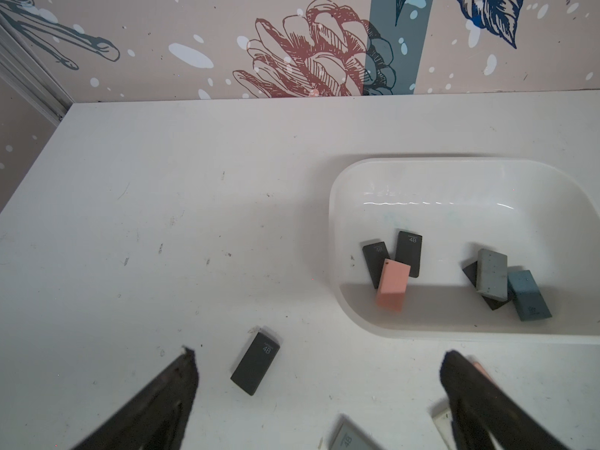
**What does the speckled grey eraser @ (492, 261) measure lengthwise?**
4.5cm

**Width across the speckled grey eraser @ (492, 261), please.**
2.9cm

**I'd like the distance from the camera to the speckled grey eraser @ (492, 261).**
25.6cm

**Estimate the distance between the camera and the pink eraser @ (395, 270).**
25.2cm

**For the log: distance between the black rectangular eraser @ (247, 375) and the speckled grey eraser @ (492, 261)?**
26.1cm

